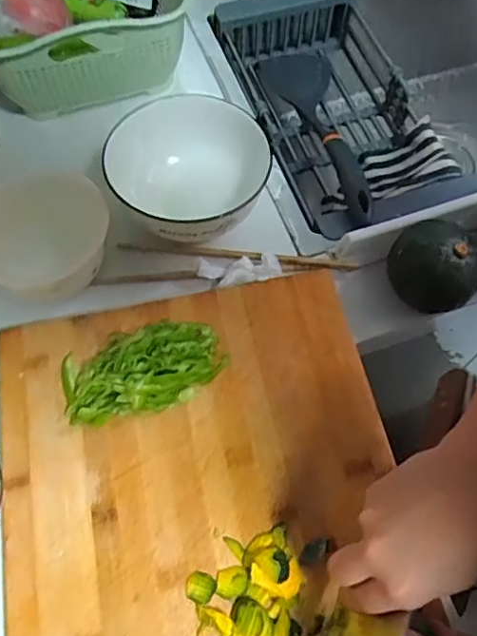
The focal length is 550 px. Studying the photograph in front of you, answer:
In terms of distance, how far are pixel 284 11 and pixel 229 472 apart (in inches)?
23.06

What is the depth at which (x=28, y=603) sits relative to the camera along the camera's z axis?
0.40 metres

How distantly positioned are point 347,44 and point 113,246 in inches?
18.45

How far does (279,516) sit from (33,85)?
473mm

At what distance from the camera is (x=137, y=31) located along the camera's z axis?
0.55 meters

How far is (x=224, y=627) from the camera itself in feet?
1.27

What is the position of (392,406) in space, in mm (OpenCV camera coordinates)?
(317, 181, 1130)

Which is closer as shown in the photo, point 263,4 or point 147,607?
point 147,607

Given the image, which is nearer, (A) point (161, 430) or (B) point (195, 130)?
(A) point (161, 430)

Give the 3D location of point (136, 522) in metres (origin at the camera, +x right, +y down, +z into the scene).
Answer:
(-0.077, 0.155, 0.418)

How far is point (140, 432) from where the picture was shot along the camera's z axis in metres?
0.45

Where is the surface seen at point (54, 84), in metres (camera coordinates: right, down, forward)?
(-0.186, -0.237, 0.561)

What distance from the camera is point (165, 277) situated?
53.5cm

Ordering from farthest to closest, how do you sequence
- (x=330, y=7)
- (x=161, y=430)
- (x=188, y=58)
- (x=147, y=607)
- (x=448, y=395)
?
(x=448, y=395) → (x=330, y=7) → (x=188, y=58) → (x=161, y=430) → (x=147, y=607)

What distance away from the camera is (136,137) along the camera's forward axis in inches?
20.78

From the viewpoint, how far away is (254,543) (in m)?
0.42

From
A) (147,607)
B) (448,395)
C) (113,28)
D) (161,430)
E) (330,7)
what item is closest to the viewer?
(147,607)

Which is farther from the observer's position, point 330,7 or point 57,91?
point 330,7

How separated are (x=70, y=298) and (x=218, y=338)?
0.15m

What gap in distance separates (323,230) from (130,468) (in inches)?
11.92

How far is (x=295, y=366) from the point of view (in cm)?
47.4

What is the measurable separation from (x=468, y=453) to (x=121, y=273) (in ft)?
1.20

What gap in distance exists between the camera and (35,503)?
1.405 feet
